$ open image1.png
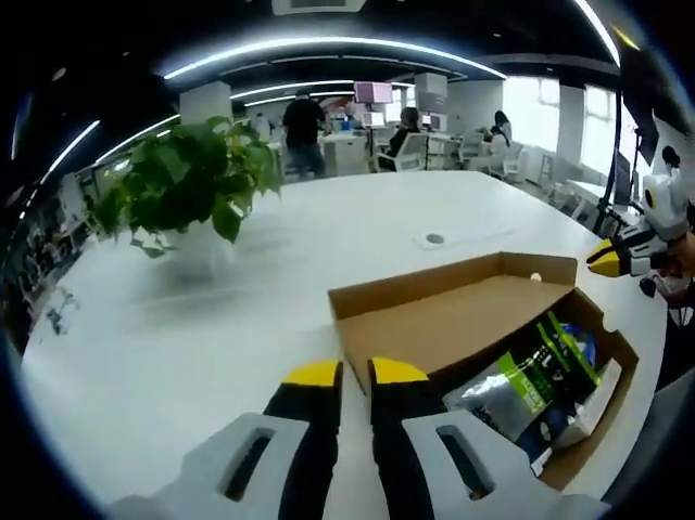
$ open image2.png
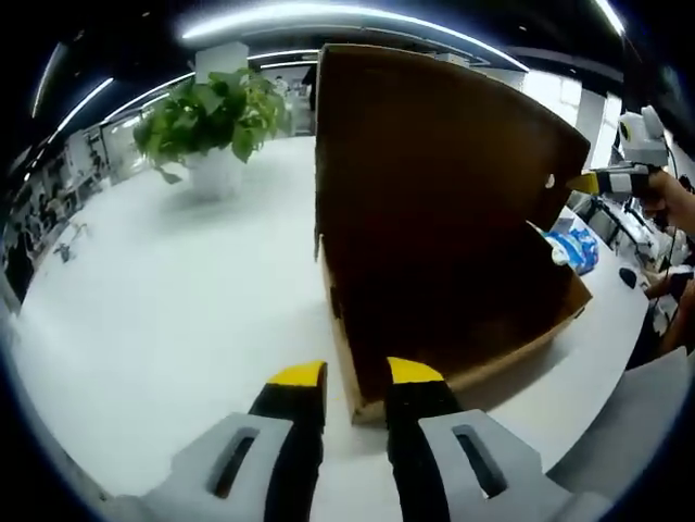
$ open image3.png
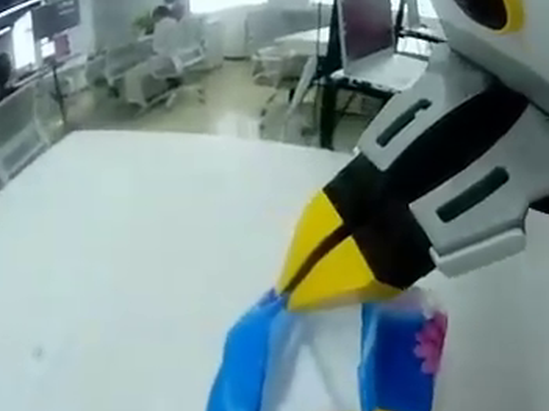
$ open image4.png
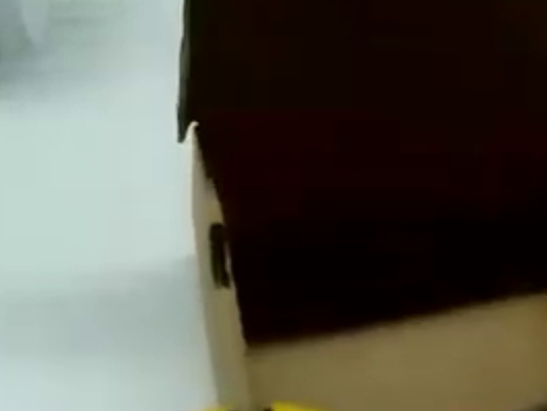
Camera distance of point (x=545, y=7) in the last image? roughly 7.3 in
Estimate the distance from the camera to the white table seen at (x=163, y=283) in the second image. roughly 10.3 in
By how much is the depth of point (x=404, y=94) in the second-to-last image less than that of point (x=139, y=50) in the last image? 12.6 in
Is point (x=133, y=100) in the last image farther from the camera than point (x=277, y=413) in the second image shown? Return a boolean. true
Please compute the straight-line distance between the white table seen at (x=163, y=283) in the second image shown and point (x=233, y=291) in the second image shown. roughly 5.5 in
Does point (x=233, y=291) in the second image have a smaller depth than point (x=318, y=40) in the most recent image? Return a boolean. false
